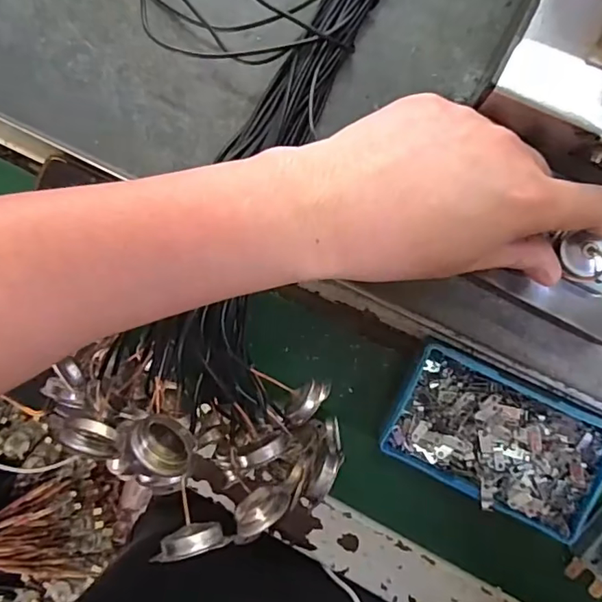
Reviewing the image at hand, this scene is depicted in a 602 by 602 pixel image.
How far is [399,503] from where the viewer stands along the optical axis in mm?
344

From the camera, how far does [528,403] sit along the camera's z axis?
0.320 meters

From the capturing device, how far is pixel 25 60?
322 millimetres

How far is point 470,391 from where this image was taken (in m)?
0.324

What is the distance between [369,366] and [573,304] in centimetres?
12.1

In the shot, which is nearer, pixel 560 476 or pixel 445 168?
pixel 445 168

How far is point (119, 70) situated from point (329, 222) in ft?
0.677

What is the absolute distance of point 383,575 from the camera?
0.344 metres

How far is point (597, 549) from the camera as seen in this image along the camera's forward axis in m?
0.319

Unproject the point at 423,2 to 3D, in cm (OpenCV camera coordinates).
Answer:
(7.0, -17.4, 30.0)

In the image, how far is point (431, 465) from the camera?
32.3 centimetres

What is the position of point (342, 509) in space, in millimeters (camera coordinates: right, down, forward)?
(24, 130, 344)

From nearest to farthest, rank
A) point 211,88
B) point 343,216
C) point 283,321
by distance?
point 343,216, point 211,88, point 283,321

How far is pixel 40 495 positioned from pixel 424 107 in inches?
22.90

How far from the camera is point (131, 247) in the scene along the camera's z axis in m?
0.185

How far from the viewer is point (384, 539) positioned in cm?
34.3

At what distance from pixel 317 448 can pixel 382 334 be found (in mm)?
88

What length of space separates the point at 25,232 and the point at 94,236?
0.024 metres

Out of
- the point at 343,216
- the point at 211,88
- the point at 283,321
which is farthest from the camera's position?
the point at 283,321

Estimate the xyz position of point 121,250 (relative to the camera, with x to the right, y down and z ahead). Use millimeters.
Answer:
(-66, -18, 185)

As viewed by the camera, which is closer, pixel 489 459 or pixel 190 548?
pixel 190 548

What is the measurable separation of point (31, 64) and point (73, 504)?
0.494 metres

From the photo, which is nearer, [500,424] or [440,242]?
[440,242]
